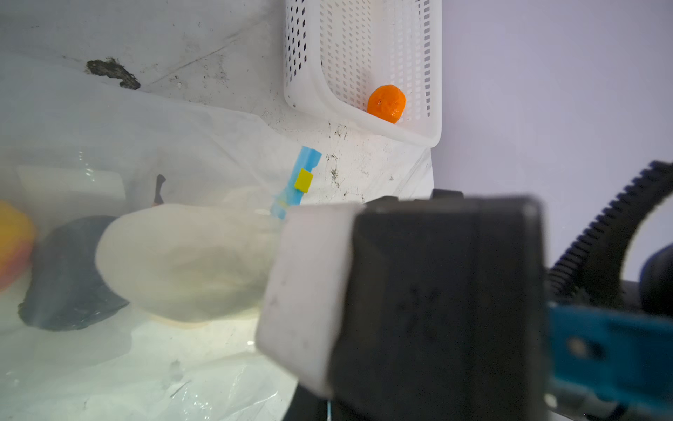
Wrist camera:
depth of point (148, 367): 20.4 cm
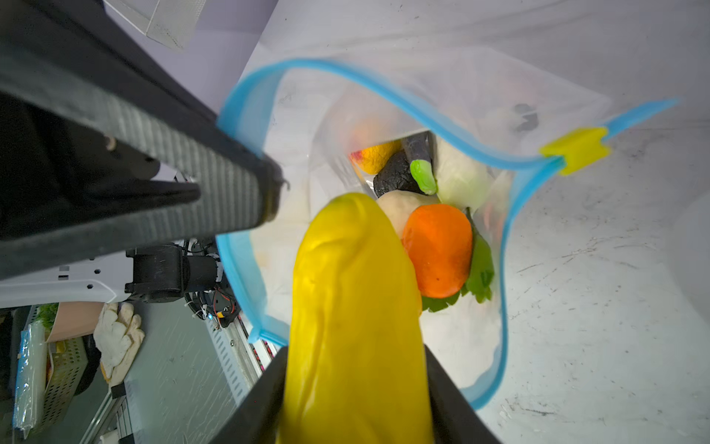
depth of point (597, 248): 21.3 cm
